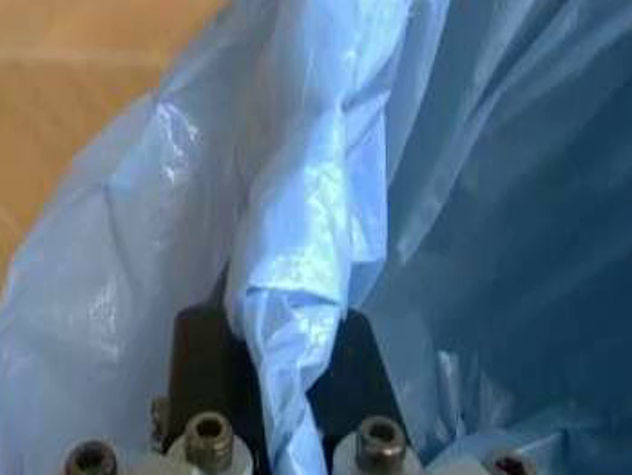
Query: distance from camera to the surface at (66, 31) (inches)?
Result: 15.8in
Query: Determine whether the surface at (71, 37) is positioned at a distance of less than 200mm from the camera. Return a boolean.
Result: false
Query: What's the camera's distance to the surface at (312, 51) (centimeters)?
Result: 12.3cm
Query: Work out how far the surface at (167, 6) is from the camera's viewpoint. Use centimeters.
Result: 43.3cm
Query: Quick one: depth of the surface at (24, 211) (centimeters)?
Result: 34.7cm
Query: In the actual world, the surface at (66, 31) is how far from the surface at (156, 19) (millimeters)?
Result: 66mm
